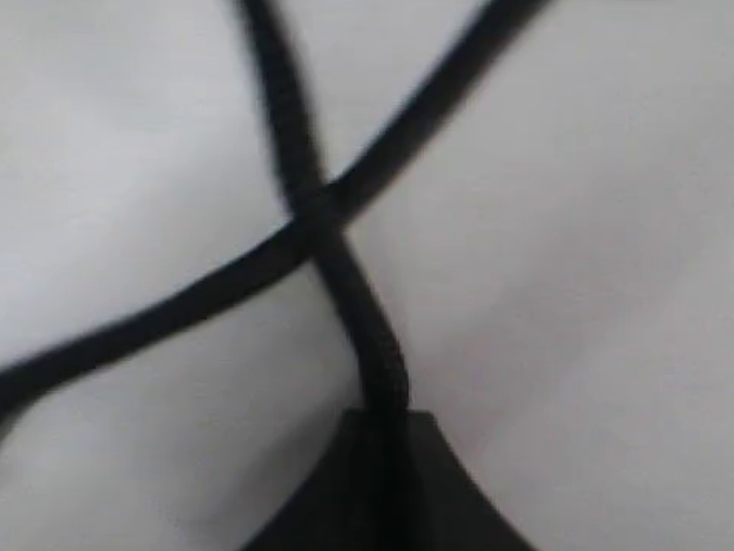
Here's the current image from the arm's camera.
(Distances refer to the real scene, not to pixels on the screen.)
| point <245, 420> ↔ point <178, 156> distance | 4.4cm |
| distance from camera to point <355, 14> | 12.0cm |
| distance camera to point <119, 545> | 12.5cm |
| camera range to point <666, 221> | 12.8cm |
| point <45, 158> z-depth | 11.8cm |
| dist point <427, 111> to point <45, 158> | 6.0cm |
